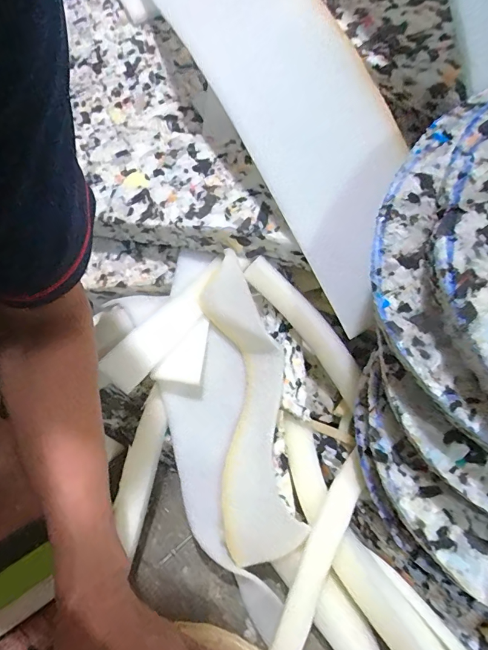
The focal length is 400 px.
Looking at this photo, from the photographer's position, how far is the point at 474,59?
1.068 feet

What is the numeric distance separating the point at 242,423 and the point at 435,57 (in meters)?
0.41

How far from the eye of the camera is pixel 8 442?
38.5 centimetres

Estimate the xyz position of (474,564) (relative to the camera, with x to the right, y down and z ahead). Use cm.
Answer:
(17.1, 17.8, 30.0)

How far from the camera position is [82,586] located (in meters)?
0.28

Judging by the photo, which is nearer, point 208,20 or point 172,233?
point 172,233

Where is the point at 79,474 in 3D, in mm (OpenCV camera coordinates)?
(-123, 112, 301)

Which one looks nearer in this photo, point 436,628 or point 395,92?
point 436,628

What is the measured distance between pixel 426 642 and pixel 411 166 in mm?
396

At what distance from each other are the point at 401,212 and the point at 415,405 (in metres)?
0.15

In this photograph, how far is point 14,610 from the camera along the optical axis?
0.36 meters

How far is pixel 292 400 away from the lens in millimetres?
429

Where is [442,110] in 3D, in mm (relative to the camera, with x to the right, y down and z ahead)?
(178, -192, 362)

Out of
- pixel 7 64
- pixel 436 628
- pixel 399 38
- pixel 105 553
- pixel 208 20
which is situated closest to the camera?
pixel 7 64

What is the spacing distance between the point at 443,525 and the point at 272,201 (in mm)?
346

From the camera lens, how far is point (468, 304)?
24.6 centimetres

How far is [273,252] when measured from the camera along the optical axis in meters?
0.46

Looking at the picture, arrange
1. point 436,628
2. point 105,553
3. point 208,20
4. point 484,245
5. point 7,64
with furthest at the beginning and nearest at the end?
1. point 208,20
2. point 436,628
3. point 105,553
4. point 484,245
5. point 7,64

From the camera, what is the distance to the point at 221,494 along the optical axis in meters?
0.40

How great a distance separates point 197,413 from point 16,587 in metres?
0.23

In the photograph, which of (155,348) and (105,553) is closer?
(105,553)

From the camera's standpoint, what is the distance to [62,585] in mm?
284

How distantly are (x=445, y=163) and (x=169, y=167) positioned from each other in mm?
315
